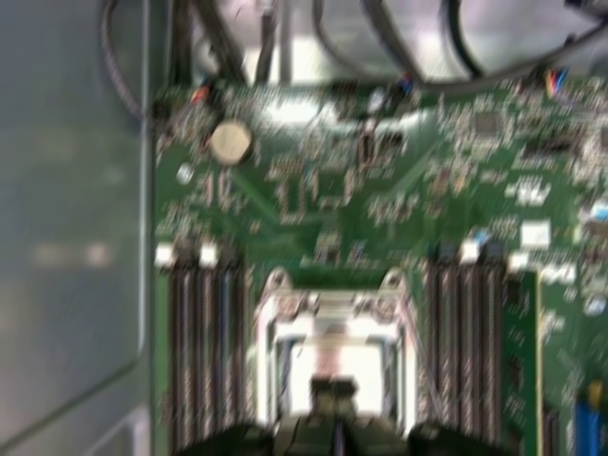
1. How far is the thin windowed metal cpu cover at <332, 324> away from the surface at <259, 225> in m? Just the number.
0.059
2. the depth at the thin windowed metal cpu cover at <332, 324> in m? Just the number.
0.174
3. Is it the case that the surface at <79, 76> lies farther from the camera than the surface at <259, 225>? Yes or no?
no
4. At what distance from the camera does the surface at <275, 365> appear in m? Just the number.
0.180
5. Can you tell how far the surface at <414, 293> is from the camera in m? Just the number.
0.179
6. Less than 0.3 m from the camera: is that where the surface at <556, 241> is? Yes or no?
yes
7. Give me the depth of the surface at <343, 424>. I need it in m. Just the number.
0.108
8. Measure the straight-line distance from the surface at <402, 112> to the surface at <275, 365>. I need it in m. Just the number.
0.137
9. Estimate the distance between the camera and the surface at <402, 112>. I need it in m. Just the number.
0.182
